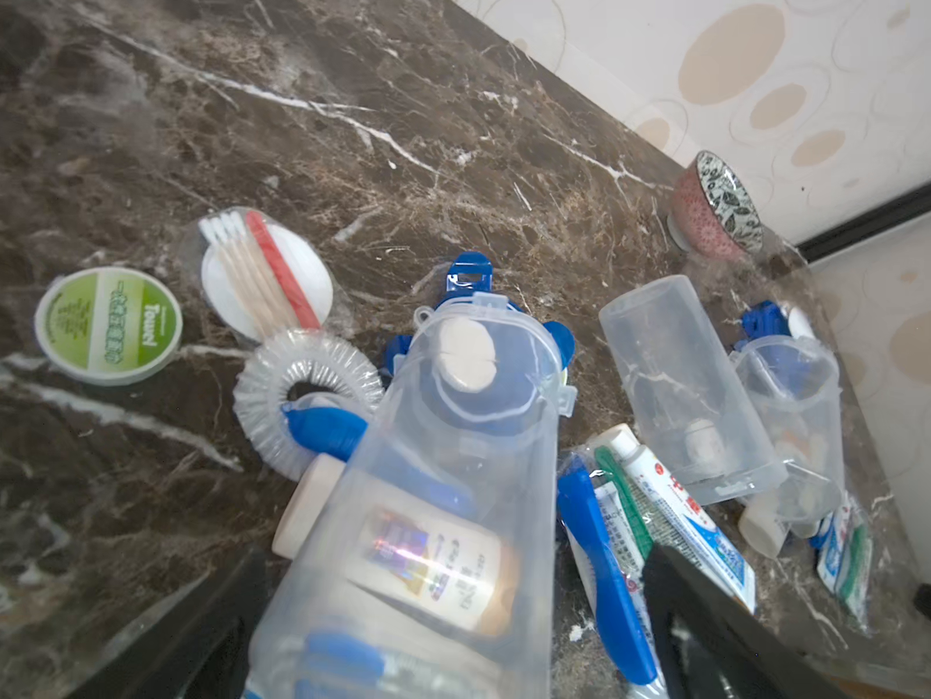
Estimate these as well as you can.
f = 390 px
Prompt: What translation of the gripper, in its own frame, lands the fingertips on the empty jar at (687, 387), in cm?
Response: right by 16.7, then down by 6.0, then forward by 17.4

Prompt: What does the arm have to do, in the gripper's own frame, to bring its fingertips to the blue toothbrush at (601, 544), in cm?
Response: right by 7.9, then down by 9.3, then forward by 8.0

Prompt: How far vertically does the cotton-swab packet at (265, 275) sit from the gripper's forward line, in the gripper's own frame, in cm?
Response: up by 3.1

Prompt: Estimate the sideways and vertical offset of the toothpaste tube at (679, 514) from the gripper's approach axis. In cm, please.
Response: right by 12.7, then down by 8.7

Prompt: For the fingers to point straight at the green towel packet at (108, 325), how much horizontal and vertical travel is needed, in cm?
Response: left by 13.9, then up by 2.5

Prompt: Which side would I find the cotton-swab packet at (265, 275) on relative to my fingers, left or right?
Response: left

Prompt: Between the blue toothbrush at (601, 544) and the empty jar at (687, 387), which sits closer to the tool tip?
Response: blue toothbrush

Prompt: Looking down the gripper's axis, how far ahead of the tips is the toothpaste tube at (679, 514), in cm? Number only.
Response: 9.3

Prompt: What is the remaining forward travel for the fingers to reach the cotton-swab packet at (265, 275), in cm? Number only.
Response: 12.7

